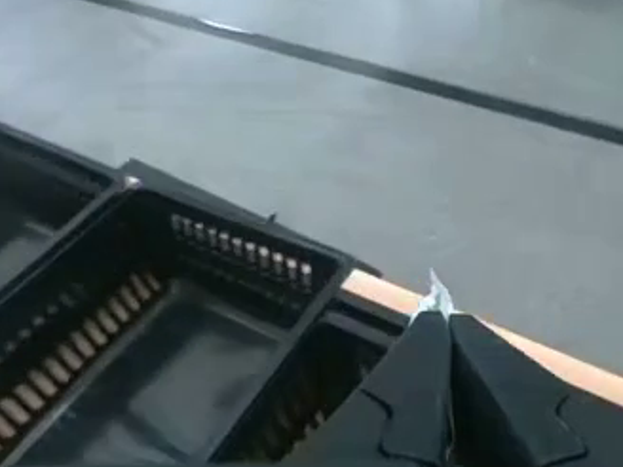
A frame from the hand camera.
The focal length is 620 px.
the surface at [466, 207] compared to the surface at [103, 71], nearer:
the surface at [466, 207]
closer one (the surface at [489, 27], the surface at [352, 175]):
the surface at [352, 175]
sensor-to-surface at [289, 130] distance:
1.74m
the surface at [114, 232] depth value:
0.28m
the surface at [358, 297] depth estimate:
0.26m
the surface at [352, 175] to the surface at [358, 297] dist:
1.32m
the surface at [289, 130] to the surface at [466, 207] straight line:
0.57m
